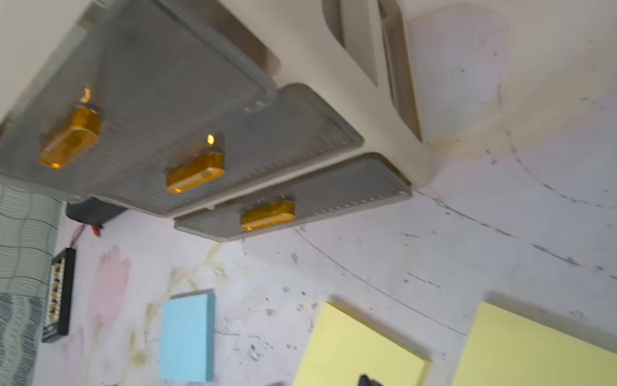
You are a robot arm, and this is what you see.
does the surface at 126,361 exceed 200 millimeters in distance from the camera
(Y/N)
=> Y
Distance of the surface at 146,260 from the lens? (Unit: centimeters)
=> Roughly 43.8 centimeters.
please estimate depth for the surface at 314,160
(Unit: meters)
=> The camera is 0.210 meters from the surface at 314,160.
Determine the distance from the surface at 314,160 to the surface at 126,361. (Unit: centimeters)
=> Roughly 37.0 centimeters.
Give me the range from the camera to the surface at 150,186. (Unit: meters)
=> 0.224 meters from the camera.
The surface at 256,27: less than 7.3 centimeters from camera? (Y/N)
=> N
